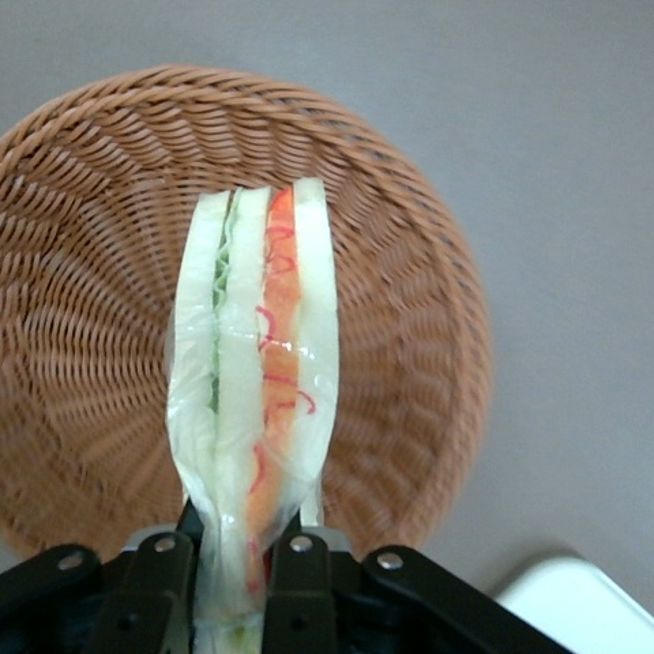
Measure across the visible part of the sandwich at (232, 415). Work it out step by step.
True size ≈ 4.4 cm
Opposite edges: (166, 415), (335, 415)
Size in pixels = 335 - 166 = 169 px
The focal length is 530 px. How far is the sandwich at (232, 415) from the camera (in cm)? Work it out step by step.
Distance = focal length * true size / size in pixels = 530 * 4.4 / 169 = 13.8 cm
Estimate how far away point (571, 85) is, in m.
0.285
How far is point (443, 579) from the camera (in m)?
0.104
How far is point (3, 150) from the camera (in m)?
0.245
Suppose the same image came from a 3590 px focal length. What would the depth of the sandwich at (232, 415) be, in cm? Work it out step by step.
Distance = focal length * true size / size in pixels = 3590 * 4.4 / 169 = 93.5 cm
